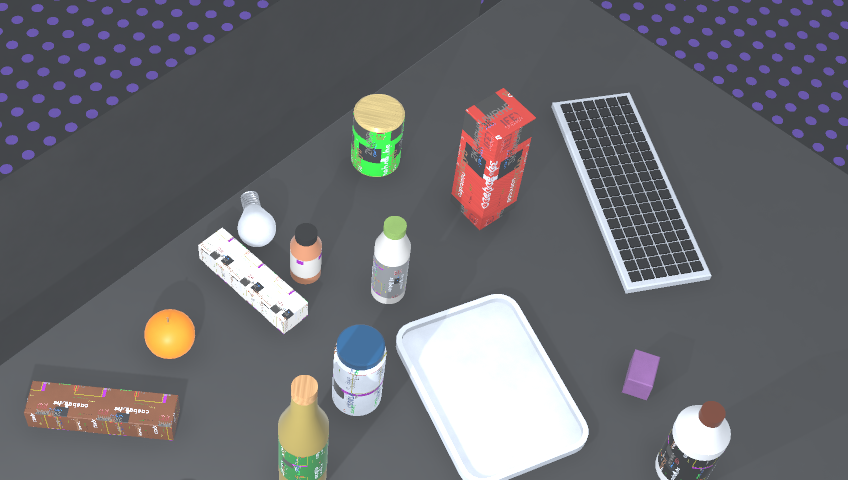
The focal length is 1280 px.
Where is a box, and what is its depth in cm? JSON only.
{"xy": [491, 157], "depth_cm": 173.7}
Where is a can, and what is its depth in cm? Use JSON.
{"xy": [377, 135], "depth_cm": 182.5}
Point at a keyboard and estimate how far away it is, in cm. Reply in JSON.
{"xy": [630, 193], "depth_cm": 191.1}
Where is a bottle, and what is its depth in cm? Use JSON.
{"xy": [305, 254], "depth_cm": 173.0}
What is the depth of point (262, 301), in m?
1.72
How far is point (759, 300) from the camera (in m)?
1.84
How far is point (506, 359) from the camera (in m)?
1.74
